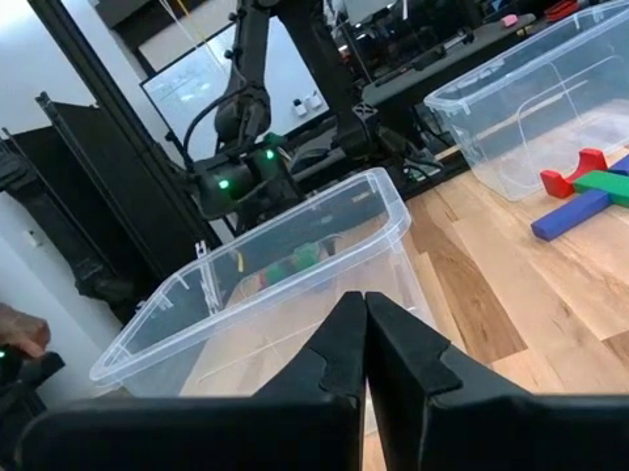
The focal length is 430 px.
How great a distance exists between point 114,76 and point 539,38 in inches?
139.40

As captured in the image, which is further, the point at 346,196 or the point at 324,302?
the point at 346,196

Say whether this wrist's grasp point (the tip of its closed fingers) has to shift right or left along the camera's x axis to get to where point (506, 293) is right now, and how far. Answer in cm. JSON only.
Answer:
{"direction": "right", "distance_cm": 16.2}

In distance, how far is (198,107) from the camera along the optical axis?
332.0 centimetres

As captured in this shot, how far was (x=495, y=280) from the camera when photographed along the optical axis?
41.0 centimetres

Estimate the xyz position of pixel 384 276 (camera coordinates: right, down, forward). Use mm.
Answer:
(43, 25, 261)

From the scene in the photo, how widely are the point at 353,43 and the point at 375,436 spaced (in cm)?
339.0

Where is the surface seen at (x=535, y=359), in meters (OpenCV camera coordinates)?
(0.161, 0.090, 0.304)

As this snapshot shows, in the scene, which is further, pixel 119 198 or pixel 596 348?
pixel 119 198

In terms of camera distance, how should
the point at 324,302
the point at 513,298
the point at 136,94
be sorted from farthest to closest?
1. the point at 136,94
2. the point at 513,298
3. the point at 324,302

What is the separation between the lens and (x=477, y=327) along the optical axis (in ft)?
1.202

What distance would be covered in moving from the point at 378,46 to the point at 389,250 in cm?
343.7

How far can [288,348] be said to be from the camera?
0.277 m

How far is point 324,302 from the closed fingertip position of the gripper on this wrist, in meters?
0.158

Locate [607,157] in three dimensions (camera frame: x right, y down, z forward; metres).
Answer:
(0.354, -0.094, 0.499)

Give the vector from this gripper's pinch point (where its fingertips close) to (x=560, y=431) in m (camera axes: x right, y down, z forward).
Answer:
(0.007, -0.002, -0.074)

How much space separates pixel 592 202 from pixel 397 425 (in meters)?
0.436

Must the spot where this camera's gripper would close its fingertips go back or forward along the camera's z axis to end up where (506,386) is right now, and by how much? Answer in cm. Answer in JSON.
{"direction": "back", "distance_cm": 4.9}

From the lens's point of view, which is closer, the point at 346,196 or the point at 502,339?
the point at 502,339

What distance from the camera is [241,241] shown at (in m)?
0.410

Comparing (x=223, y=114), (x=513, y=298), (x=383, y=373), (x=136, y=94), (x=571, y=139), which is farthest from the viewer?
(x=136, y=94)

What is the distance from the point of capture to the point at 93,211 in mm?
2941

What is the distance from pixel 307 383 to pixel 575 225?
443 millimetres

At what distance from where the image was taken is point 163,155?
757mm

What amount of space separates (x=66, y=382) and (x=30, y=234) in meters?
1.023

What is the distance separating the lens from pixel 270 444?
0.036m

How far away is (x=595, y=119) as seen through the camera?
0.487 metres
